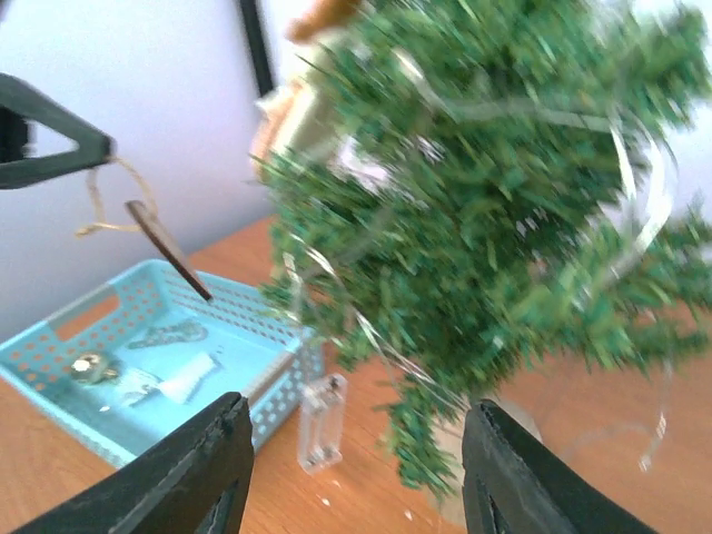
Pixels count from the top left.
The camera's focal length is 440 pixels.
Question: Tell me the distance from the viewpoint to the point at <621, 384>. Answer in meters. No need to be exact. Leave out the unit.
Answer: 0.42

Question: What's the range from the camera to the point at <170, 486> in meters? No need to be exact. Leave out the unit.
Answer: 0.06

Question: The point at <613, 68> — depth in meters? No need to be exact. Leave out the unit.
Answer: 0.14

